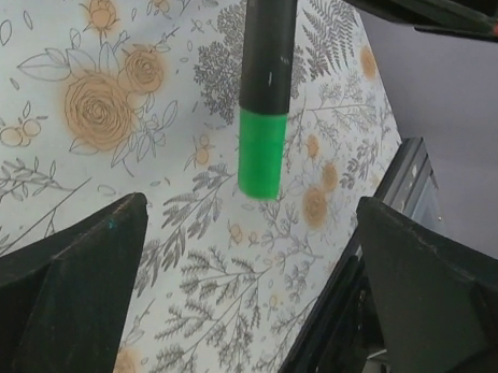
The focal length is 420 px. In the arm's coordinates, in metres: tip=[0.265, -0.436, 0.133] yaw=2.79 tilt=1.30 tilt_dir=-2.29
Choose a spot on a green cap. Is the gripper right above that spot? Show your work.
Green cap: pixel (261, 132)
Where the gripper would land: (251, 206)
Error right in the picture ≈ -0.008 m, ignoring height (the point only appears right of the landing spot because of the viewpoint)
Error up in the picture ≈ 0.024 m
Picture right, in the arm's axes = (cos(yaw), sin(yaw)) = (cos(2.79), sin(2.79)) = (-0.939, 0.344)
Picture up, in the arm's axes = (-sin(yaw), cos(yaw)) = (-0.344, -0.939)
Move = error right × picture right + error up × picture up = -0.008 × (-0.939, 0.344) + 0.024 × (-0.344, -0.939) = (-0.001, -0.025) m
Goal = tip + move = (0.265, -0.436) + (-0.001, -0.025) = (0.264, -0.461) m
Distance to move = √((-0.001)² + (-0.025)²) = 0.025 m
Lined up (within 0.02 m)? 0.025 ≥ 0.02, so no
